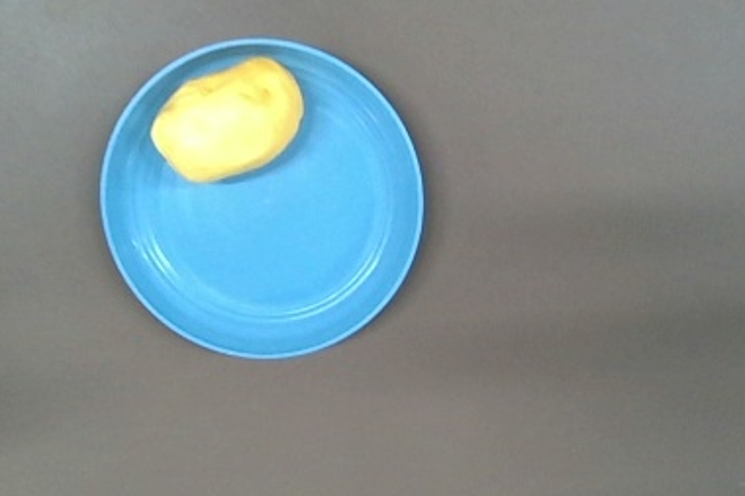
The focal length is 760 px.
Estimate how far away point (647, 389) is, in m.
0.52
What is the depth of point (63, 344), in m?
0.51
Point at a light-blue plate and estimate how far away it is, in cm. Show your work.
Pixel: (275, 261)
Edges: (100, 198), (422, 198)
Size in the image = 422 - 100 = 322 px
True size ~ 20.0 cm
Distance = focal length * true size / size in the image = 760 * 20.0 / 322 = 47.2 cm
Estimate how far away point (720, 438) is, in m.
0.52
